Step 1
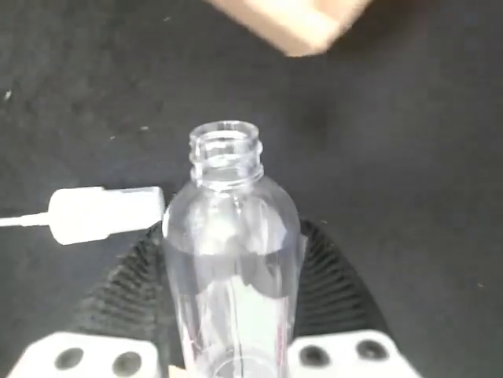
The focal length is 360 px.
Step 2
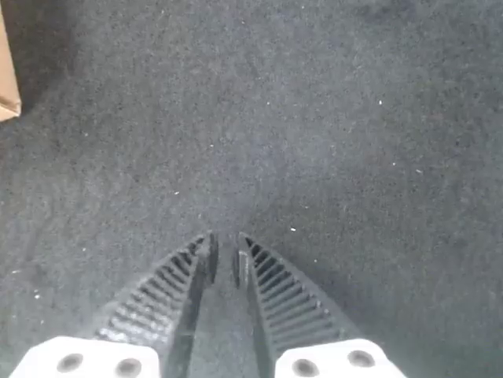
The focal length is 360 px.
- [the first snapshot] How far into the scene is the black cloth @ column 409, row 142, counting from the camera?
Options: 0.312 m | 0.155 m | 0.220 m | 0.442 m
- 0.155 m
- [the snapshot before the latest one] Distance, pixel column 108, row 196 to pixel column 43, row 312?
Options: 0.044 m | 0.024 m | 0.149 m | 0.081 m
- 0.081 m
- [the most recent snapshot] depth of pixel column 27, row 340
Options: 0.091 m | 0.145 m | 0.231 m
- 0.145 m
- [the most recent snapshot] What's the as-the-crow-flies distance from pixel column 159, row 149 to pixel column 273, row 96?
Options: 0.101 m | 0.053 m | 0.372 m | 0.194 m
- 0.053 m
